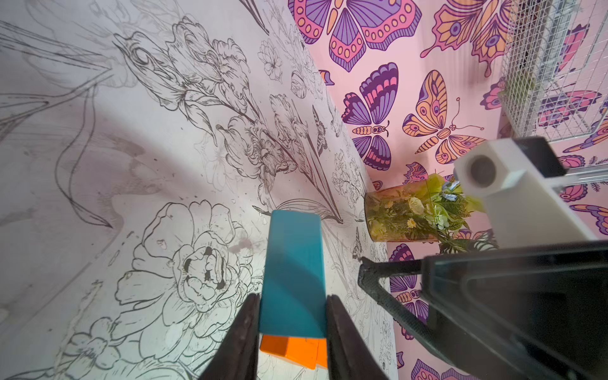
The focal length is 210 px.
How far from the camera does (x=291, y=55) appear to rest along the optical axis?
0.371m

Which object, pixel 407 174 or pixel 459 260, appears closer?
pixel 459 260

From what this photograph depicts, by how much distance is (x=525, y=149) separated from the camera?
139 mm

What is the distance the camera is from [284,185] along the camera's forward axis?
28.1 cm

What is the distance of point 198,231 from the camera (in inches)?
6.56

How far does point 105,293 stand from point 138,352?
0.038 metres

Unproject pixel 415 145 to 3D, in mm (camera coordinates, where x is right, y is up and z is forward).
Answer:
(385, 122, 675)

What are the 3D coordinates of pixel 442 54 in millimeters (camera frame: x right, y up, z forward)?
(322, 267, 461)

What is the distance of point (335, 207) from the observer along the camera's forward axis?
42.8cm

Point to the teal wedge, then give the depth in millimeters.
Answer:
(293, 263), 104 millimeters

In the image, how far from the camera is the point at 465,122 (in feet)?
1.930

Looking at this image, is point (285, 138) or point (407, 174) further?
point (407, 174)

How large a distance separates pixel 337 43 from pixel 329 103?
0.117m

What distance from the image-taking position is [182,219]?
158 mm

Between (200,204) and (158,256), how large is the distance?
46 mm

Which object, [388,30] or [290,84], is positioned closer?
[290,84]

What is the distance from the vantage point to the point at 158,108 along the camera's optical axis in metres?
0.156

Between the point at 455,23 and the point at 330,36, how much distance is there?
0.241 metres
